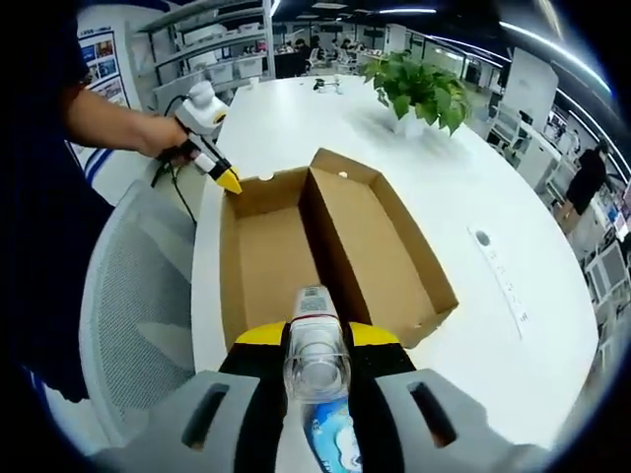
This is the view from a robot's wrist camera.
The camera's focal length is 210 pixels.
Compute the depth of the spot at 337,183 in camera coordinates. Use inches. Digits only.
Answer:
14.2
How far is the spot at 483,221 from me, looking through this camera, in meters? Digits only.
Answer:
0.390
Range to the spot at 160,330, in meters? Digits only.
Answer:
0.236
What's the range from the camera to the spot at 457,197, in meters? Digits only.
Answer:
0.437
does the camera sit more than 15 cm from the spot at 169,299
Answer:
Yes
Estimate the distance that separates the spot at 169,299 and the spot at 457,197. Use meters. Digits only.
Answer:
0.673
